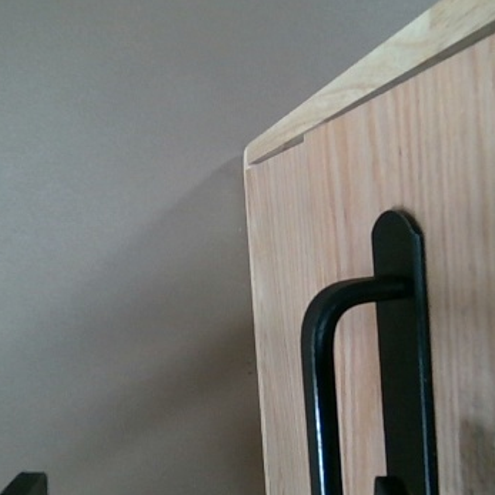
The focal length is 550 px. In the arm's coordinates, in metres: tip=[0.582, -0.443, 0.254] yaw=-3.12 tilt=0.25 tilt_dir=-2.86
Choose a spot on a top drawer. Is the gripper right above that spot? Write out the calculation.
Top drawer: at (472, 287)
Spot straight below the gripper: (149, 318)
Offset right in the image ≈ 0.062 m
Offset up in the image ≈ 0.052 m
Image right, in the arm's axes = (cos(yaw), sin(yaw)) = (cos(-3.12), sin(-3.12)) = (-1.000, -0.022)
Image up, in the arm's axes = (-sin(yaw), cos(yaw)) = (0.022, -1.000)
Move = offset right × image right + offset up × image up = 0.062 × (-1.000, -0.022) + 0.052 × (0.022, -1.000) = (-0.061, -0.053) m
Goal = tip + move = (0.582, -0.443) + (-0.061, -0.053) = (0.521, -0.496) m
Length of the move = √((-0.061)² + (-0.053)²) = 0.081 m
Lined up (within 0.02 m)? 0.081 ≥ 0.02, so no
